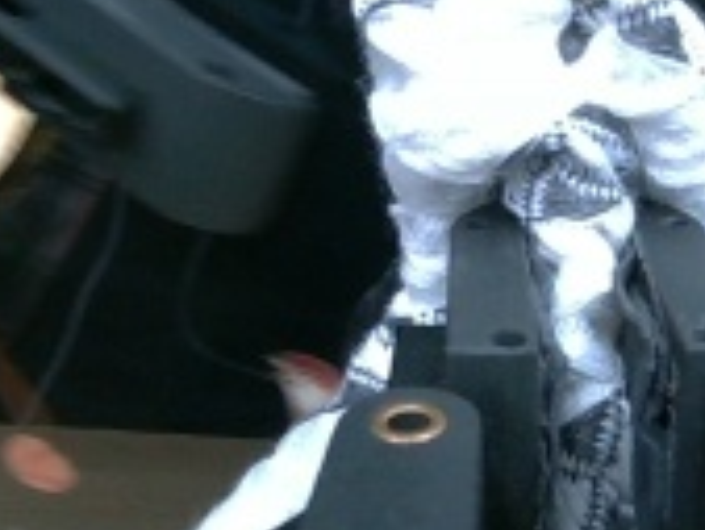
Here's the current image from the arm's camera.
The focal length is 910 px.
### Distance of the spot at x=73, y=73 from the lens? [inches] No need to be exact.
about 5 inches

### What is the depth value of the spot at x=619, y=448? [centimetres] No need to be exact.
about 9 centimetres

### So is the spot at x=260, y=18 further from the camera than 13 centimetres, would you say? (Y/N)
Y

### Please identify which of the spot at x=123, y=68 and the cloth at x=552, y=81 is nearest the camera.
the cloth at x=552, y=81

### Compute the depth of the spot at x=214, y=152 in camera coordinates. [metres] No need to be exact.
about 0.12 metres

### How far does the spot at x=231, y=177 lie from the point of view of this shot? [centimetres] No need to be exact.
about 12 centimetres

